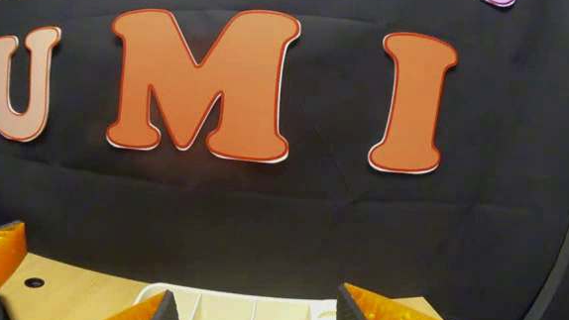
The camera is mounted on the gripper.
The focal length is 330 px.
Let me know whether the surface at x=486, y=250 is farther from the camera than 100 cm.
no
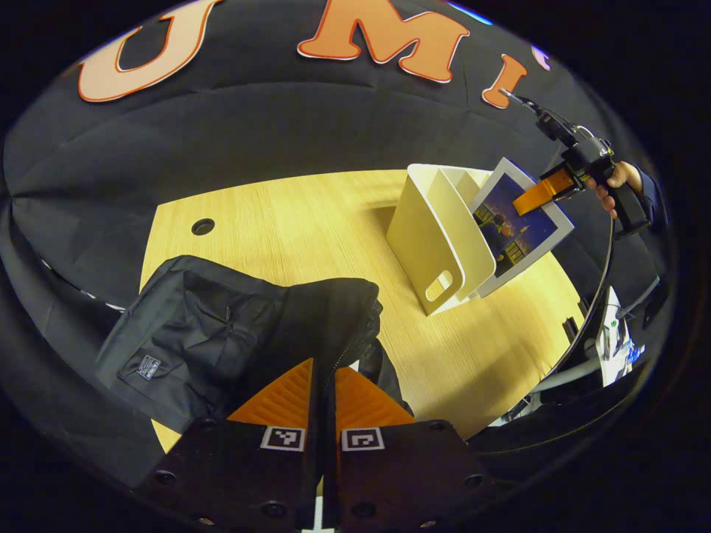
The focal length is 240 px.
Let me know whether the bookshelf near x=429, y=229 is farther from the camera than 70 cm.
no
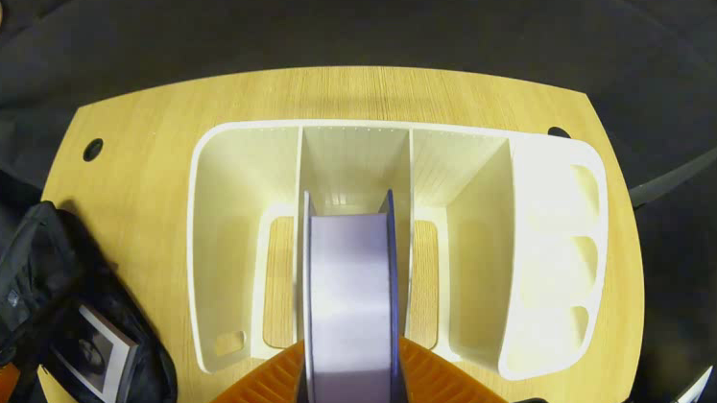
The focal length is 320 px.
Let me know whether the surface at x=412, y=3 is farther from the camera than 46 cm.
no
